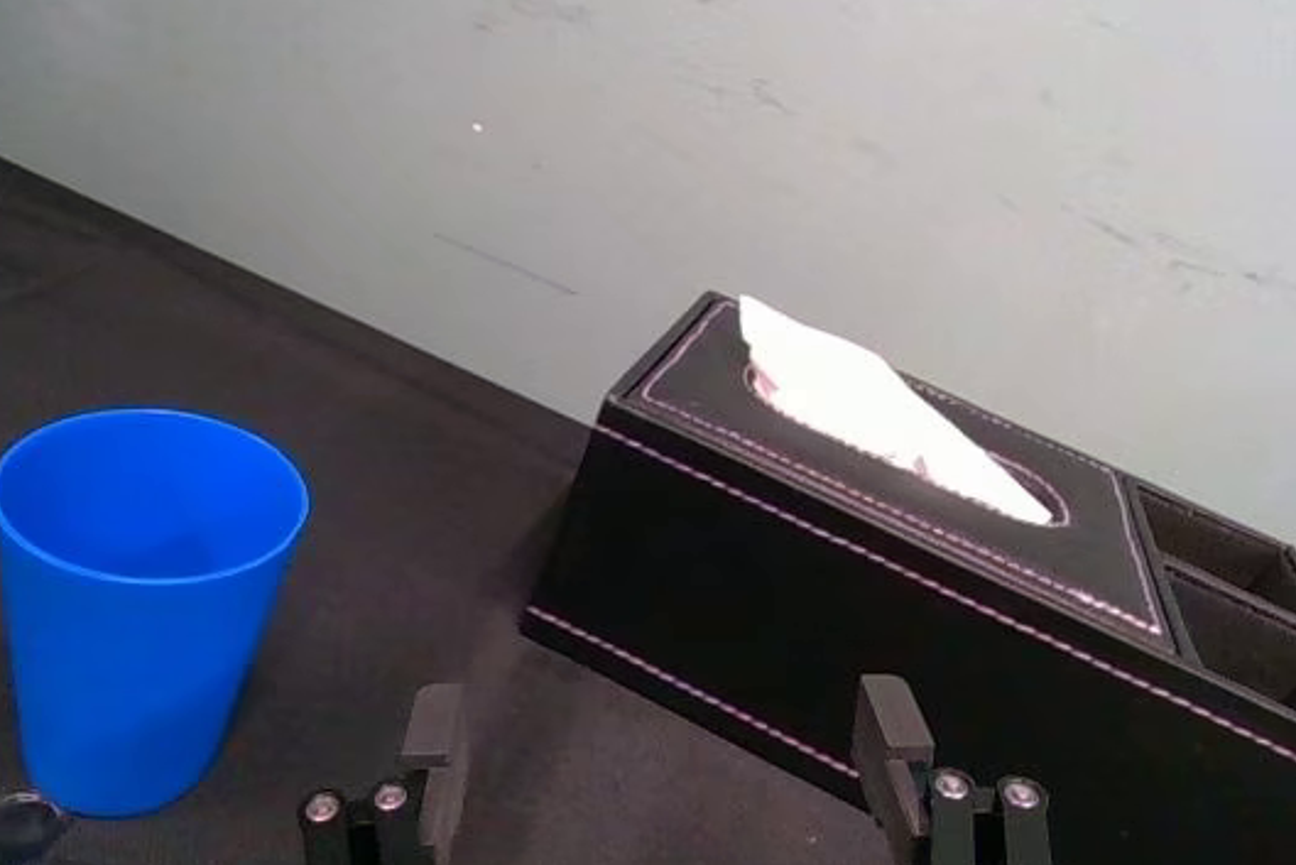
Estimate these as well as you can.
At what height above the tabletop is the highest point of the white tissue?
11.2 cm

